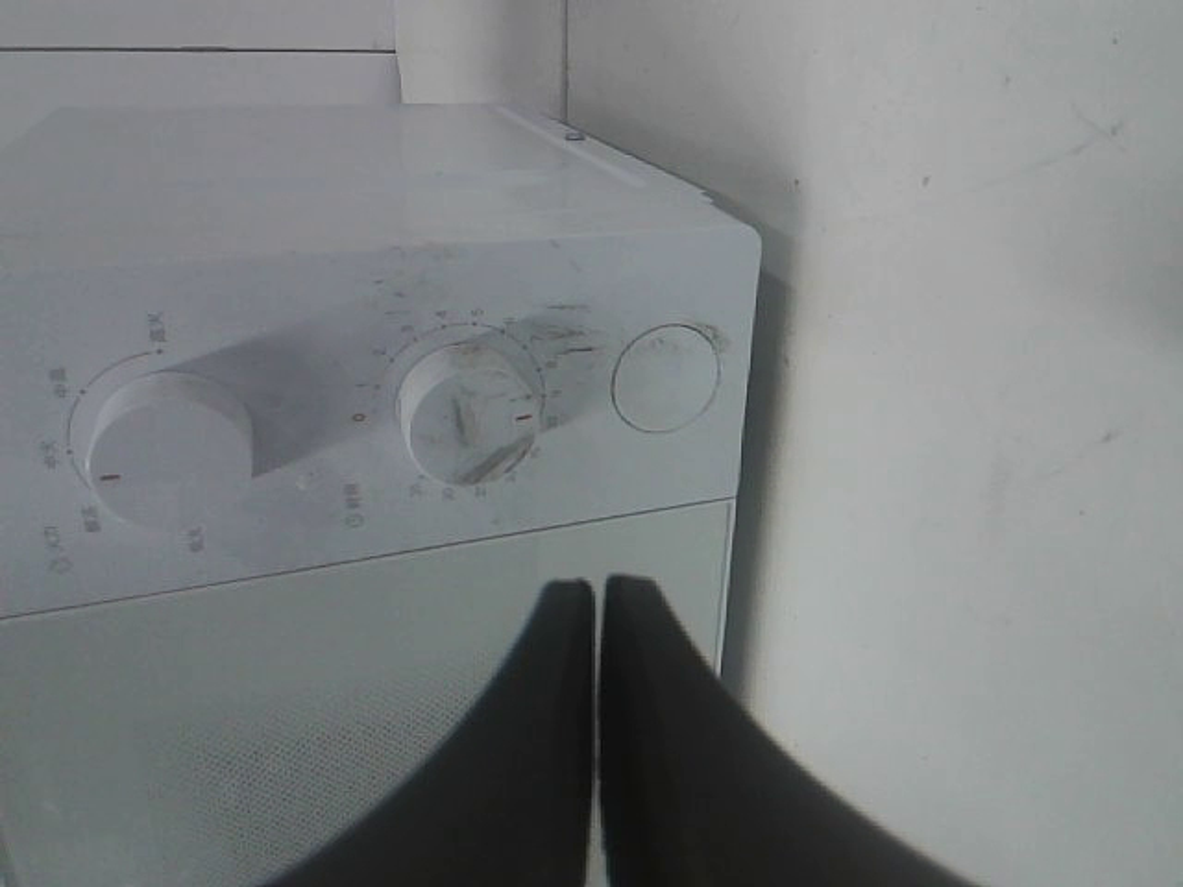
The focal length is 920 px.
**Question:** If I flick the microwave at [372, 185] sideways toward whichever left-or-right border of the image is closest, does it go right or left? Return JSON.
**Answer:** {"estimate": "left"}

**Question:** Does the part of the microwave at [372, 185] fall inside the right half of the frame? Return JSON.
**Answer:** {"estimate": "no"}

